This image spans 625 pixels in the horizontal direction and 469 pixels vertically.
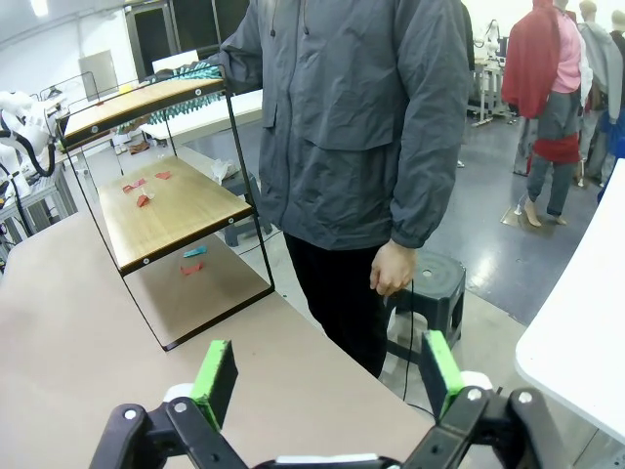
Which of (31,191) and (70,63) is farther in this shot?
(70,63)

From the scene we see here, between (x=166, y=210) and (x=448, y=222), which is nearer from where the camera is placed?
(x=166, y=210)

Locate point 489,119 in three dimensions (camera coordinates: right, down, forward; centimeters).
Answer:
(244.5, -173.3, 421.6)

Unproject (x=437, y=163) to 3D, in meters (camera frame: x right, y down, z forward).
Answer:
(0.189, -0.123, 0.497)

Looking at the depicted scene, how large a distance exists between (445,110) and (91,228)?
3.130ft

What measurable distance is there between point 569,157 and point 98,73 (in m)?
6.375

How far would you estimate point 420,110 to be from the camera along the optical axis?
0.482 meters

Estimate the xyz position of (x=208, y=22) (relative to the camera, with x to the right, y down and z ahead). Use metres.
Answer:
(-1.982, -4.231, 5.557)

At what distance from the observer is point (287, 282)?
1.935 m

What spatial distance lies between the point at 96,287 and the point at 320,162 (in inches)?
20.96

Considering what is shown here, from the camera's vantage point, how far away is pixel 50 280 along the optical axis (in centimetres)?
68.9

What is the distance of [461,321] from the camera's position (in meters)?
1.429

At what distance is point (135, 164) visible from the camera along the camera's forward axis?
4.071 m

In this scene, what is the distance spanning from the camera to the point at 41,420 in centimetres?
37.7

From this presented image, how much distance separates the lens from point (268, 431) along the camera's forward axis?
14.77 inches

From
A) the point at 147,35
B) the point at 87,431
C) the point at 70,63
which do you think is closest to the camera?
the point at 87,431

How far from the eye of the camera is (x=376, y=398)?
1.306ft

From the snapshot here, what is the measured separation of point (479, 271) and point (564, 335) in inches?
57.98

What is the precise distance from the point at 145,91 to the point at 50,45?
6029 mm

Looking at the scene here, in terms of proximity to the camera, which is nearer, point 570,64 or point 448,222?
point 570,64

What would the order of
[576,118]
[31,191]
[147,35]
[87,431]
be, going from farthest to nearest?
1. [147,35]
2. [31,191]
3. [576,118]
4. [87,431]

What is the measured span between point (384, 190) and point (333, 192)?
93 millimetres

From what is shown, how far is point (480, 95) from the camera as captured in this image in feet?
14.028
